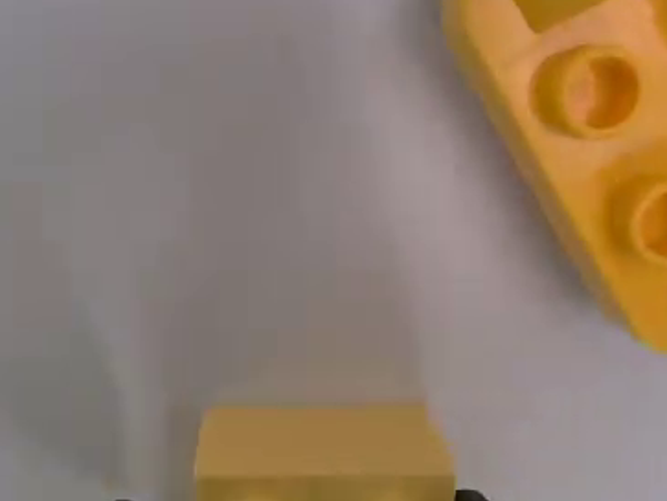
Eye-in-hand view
> How far is it from point (502, 452) over to point (416, 232) (millimeters)?
37 mm
> what depth is point (416, 232) at
(in millimeters)
100 mm
> Estimate the camera's range to point (45, 87). (in millimeters)
91 mm
> What's the spatial distance between point (484, 39) and point (45, 87) (millimeters)?
55 mm
> How far is it from point (414, 68) over to point (553, 281) (millimeters)?
36 mm
> which of point (484, 39) and point (502, 452) does the camera see from farther away
Point (502, 452)
